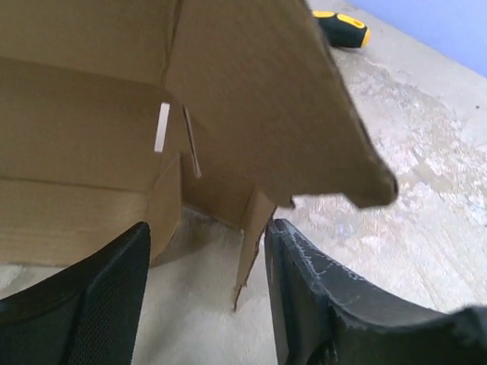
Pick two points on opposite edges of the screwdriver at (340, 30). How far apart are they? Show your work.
True span ~ 3.2 cm
Endpoints: (339, 47), (342, 13)
Span in pixels = sqrt((342 - 339)**2 + (47 - 13)**2) = 34 px
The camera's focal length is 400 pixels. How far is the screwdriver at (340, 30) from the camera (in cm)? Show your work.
Distance from the camera = focal length * true span / span in pixels = 400 * 3.2 / 34 = 37.6 cm
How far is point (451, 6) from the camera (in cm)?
47.5
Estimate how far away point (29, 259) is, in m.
0.181
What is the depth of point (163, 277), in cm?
18.9
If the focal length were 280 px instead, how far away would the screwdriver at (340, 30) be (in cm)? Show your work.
Distance from the camera = focal length * true span / span in pixels = 280 * 3.2 / 34 = 26.4 cm
